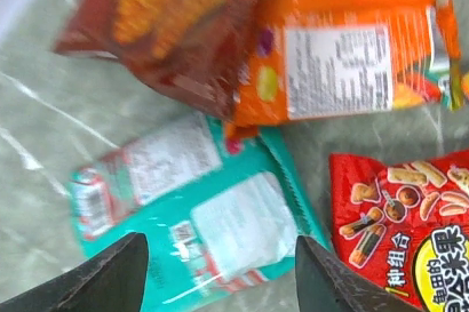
Question: fingers to the teal packet at 195,212 how far
Give it in cm.
Answer: around 12.7 cm

Question: pointing line of jaws within 2.8 cm of the small orange packet at 348,41
Answer: no

Question: Operator question: is the red nut-mix packet at 451,246 to the gripper's left in this view?
Answer: no

Question: How far does the small orange packet at 348,41 lie from the point of view of this shot (cm)?
Answer: around 25.4 cm

